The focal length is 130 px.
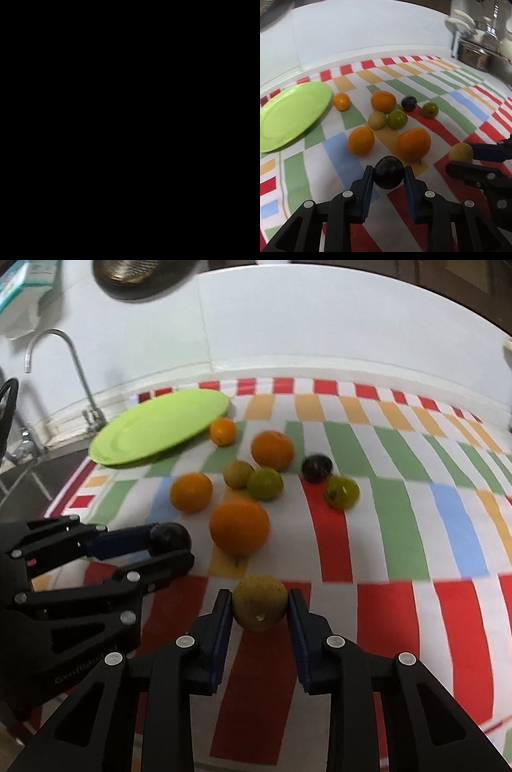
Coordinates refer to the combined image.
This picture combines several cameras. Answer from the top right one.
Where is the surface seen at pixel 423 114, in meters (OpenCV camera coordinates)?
(0.062, -0.019, 0.209)

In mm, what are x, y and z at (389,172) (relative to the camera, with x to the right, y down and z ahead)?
(3, 39, 106)

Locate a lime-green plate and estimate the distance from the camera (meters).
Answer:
[288,117], 0.215 meters

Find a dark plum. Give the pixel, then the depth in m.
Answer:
[388, 172], 0.106 m

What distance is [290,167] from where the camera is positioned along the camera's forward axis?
141mm

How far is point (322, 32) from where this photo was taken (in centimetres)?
27.4

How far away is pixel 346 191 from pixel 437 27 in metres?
0.683

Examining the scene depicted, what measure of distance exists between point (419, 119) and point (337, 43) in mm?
330

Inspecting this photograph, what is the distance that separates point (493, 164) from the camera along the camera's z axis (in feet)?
0.463

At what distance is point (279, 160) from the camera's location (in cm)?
14.8

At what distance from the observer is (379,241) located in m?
0.088

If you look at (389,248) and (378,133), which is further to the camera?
(378,133)

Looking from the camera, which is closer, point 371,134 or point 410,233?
point 410,233

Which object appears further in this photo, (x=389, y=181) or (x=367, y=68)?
(x=367, y=68)

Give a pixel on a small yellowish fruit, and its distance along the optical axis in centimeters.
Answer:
(377, 120), 18.3 centimeters

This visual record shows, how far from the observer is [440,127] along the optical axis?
198 millimetres

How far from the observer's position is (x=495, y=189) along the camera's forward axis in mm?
61

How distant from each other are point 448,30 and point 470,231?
76.0 centimetres

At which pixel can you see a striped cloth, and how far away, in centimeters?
[465,101], 25.9 centimeters

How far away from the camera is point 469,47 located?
463 mm

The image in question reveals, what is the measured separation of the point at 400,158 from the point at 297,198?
139 mm
